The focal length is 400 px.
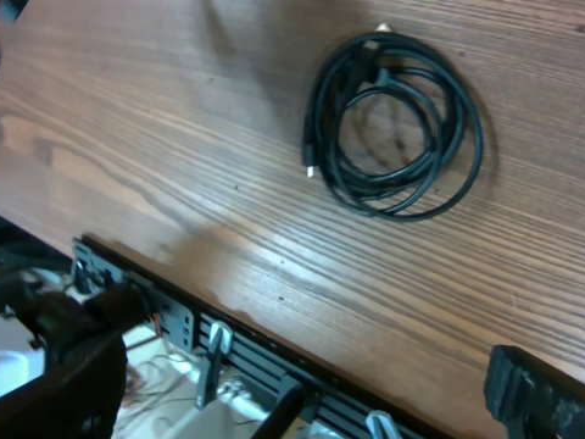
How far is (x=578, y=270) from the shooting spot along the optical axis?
0.900ft

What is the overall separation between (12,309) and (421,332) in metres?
0.408

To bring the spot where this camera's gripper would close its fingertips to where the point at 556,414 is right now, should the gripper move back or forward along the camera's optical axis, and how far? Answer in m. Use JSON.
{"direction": "back", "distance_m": 0.025}

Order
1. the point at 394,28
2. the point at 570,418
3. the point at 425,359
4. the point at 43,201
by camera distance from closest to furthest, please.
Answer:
the point at 570,418 < the point at 394,28 < the point at 425,359 < the point at 43,201

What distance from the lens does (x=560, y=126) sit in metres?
0.256

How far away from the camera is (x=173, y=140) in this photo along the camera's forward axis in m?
0.448

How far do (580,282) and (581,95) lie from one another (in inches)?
5.19

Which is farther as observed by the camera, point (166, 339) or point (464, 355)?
point (166, 339)

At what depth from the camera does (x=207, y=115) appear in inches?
16.22

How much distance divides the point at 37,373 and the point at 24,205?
1.298ft

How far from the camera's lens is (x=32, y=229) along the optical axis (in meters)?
0.683

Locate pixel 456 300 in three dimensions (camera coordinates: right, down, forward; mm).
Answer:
(140, 69, 330)

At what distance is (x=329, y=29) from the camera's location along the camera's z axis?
12.59 inches

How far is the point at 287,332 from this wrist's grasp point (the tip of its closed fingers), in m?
0.361

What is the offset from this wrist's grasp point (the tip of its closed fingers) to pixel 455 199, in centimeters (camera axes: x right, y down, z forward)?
(11.9, -5.0, 19.8)

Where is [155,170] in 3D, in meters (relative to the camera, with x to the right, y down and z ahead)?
(-0.162, -0.059, 0.477)

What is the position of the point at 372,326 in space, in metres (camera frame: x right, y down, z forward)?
(0.078, 0.104, 0.383)

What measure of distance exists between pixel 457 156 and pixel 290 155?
0.150 meters

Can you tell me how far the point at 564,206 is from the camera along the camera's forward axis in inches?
10.54

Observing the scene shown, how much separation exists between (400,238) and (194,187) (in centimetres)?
23.8

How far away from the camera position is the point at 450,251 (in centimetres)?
32.0

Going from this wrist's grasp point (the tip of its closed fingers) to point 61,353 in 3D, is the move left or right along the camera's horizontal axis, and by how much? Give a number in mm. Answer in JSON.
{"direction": "left", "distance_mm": 227}

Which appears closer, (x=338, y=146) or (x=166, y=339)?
(x=338, y=146)

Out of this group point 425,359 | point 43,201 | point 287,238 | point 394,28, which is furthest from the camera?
point 43,201

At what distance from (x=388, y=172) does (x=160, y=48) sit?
0.901 feet

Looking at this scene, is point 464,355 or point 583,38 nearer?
point 583,38

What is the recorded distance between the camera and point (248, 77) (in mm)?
374
